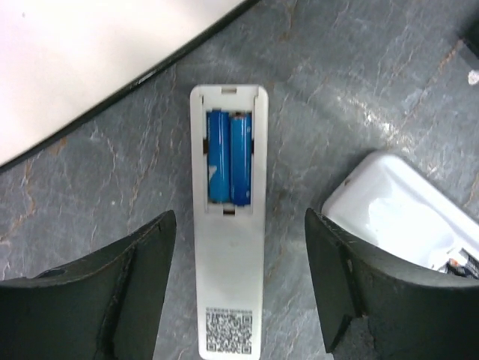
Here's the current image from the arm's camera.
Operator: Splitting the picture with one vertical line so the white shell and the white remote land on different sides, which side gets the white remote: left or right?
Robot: Left.
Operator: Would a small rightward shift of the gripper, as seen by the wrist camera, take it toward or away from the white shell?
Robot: Toward.
